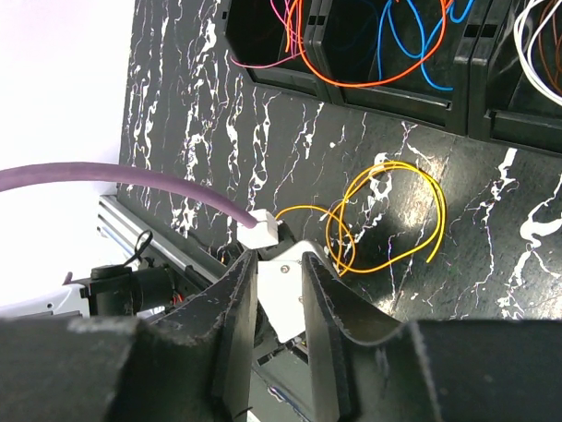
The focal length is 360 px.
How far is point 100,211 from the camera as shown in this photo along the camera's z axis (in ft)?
2.52

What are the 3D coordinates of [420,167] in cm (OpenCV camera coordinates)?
(11.9, -3.7, 30.6)

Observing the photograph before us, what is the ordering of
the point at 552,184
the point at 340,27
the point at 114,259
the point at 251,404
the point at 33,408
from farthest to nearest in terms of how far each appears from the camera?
the point at 114,259 > the point at 251,404 > the point at 340,27 > the point at 552,184 > the point at 33,408

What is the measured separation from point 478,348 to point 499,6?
22.5 centimetres

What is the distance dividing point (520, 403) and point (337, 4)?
295 mm

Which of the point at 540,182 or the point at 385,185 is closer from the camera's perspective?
the point at 540,182

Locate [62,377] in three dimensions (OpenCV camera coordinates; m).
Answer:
(-0.019, 0.014, 0.031)

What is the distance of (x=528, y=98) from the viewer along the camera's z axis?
0.25 meters

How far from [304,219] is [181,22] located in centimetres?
36.1

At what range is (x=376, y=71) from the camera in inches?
12.69

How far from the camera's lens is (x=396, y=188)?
0.32 metres

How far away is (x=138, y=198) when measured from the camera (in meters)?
0.65

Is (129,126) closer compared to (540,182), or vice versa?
(540,182)

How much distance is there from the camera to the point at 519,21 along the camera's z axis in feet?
0.66

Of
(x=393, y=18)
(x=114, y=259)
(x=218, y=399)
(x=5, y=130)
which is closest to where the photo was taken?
(x=218, y=399)

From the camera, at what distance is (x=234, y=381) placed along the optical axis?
0.09 m

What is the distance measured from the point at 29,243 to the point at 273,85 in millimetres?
620

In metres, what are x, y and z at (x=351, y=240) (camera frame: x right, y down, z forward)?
(0.069, 0.029, 0.356)

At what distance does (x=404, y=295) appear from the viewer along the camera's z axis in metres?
0.32

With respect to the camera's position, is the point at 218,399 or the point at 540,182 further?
the point at 540,182

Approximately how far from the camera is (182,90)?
0.54m

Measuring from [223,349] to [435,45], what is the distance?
0.893 feet

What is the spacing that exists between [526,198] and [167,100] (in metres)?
0.50
